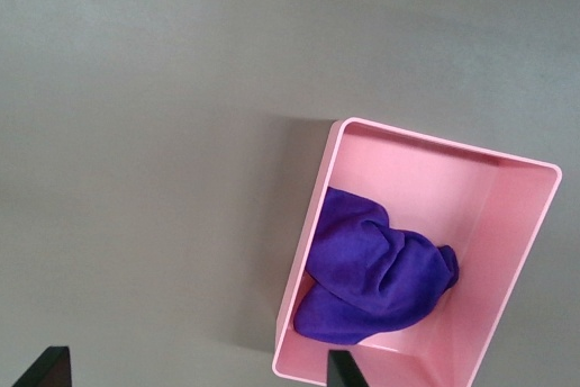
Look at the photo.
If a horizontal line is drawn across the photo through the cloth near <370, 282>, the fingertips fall below it.
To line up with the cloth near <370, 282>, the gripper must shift right.
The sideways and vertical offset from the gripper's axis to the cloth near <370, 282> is 19.4 centimetres to the right and 9.4 centimetres down.
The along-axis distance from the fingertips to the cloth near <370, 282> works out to 39.1 centimetres.
